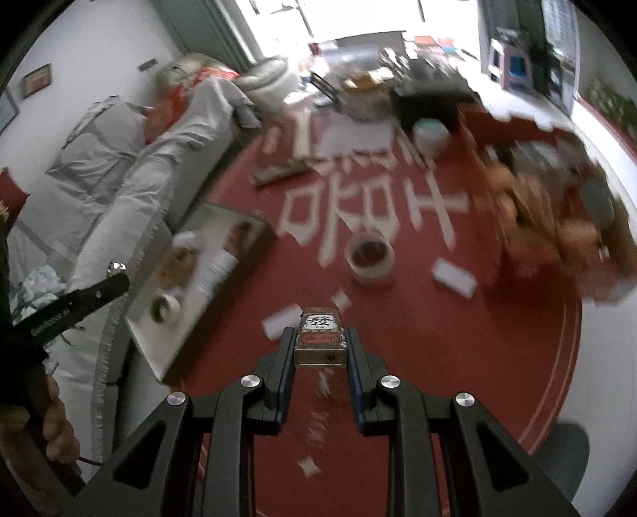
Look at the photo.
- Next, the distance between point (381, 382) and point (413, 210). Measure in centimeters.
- 29.3 cm or so.
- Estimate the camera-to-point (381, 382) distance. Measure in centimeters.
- Depth: 7.7 cm.
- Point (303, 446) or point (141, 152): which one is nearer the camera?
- It's point (303, 446).
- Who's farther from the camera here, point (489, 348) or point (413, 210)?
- Probably point (413, 210).
